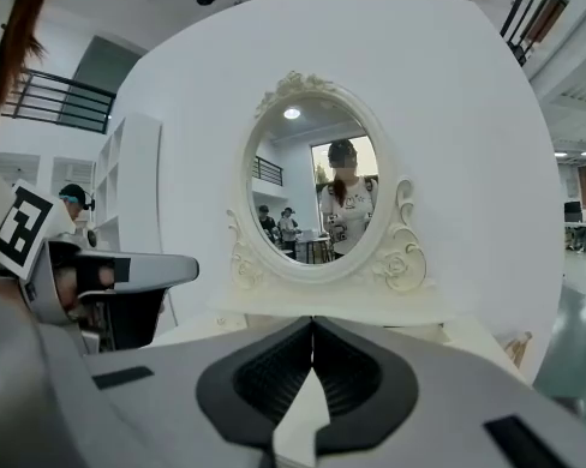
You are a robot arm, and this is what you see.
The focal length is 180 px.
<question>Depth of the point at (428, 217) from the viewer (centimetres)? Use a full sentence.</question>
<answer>The point at (428, 217) appears at a camera distance of 40.7 centimetres.</answer>
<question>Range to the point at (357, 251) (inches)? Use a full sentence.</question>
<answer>The point at (357, 251) lies at roughly 18.4 inches from the camera.</answer>
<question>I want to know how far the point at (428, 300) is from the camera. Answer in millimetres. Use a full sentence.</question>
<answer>Relative to the camera, the point at (428, 300) sits at a depth of 397 millimetres.</answer>
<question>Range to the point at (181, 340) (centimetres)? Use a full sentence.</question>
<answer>The point at (181, 340) is at a depth of 50.0 centimetres.</answer>
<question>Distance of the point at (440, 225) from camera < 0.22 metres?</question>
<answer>Nope</answer>
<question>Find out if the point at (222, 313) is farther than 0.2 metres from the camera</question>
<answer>Yep</answer>
